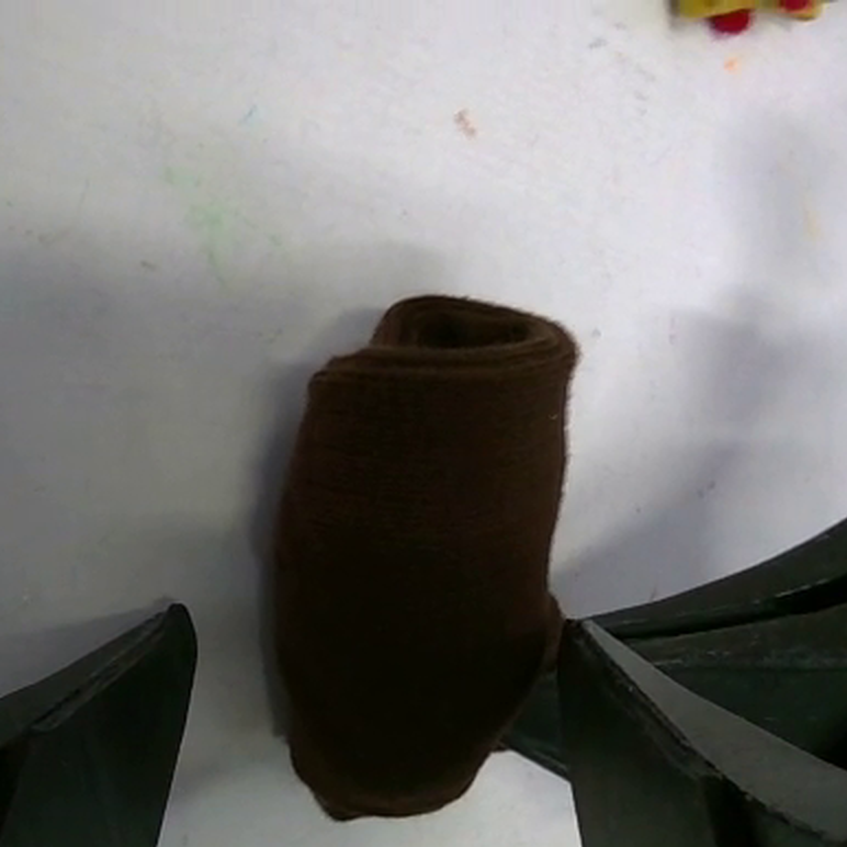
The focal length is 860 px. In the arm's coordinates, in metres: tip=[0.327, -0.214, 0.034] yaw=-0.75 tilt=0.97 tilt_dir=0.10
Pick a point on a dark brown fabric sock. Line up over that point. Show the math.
Dark brown fabric sock: at (424, 477)
Spot straight below the gripper: (370, 634)
Gap right in the picture ≈ -0.003 m
Gap up in the picture ≈ 0.030 m
Picture right, in the arm's axes = (cos(yaw), sin(yaw)) = (cos(-0.75), sin(-0.75)) = (0.732, -0.682)
Picture up, in the arm's axes = (-sin(yaw), cos(yaw)) = (0.682, 0.732)
Move = gap right × picture right + gap up × picture up = -0.003 × (0.732, -0.682) + 0.030 × (0.682, 0.732) = (0.018, 0.024) m
New position = tip + move = (0.327, -0.214) + (0.018, 0.024) = (0.345, -0.190) m
Length of the move = √(0.018² + 0.024²) = 0.030 m
Already lined up (within 0.02 m)? 0.030 ≥ 0.02, so no
